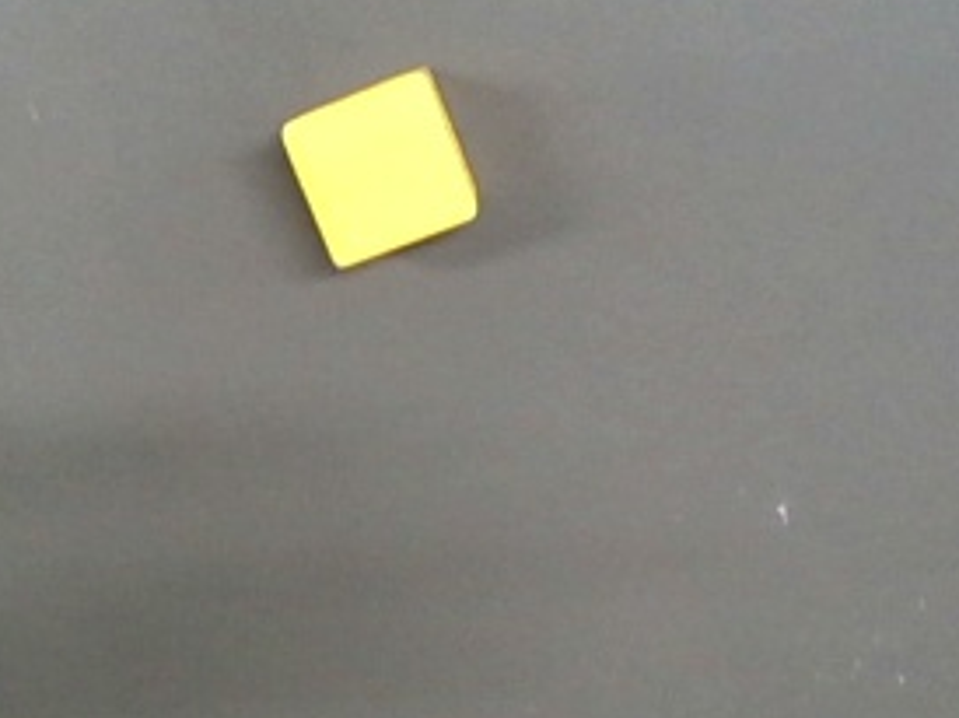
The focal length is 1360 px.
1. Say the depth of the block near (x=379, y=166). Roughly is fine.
About 43 centimeters
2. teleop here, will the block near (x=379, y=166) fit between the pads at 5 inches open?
Yes
